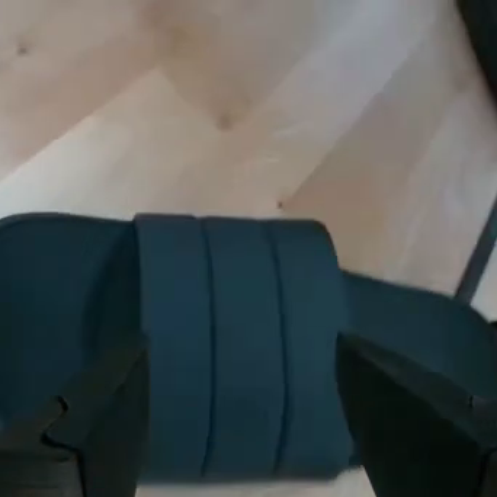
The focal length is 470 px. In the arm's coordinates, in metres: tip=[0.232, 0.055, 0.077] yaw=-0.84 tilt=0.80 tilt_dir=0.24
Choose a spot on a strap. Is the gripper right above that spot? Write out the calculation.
Strap: at (170, 234)
Going straight down, the gripper lands at: (191, 363)
Error right in the image ≈ -0.006 m
Error up in the image ≈ 0.040 m
Image right, in the arm's axes = (cos(yaw), sin(yaw)) = (cos(-0.84), sin(-0.84)) = (0.667, -0.745)
Image up, in the arm's axes = (-sin(yaw), cos(yaw)) = (0.745, 0.667)
Move = error right * image right + error up * image up = -0.006 * (0.667, -0.745) + 0.040 * (0.745, 0.667) = (0.026, 0.031) m
Target = tip + move = (0.232, 0.055) + (0.026, 0.031) = (0.258, 0.086) m
Distance to move = sqrt(0.026^2 + 0.031^2) = 0.040 m
Lined up (within 0.02 m)? 0.040 >= 0.02, so no
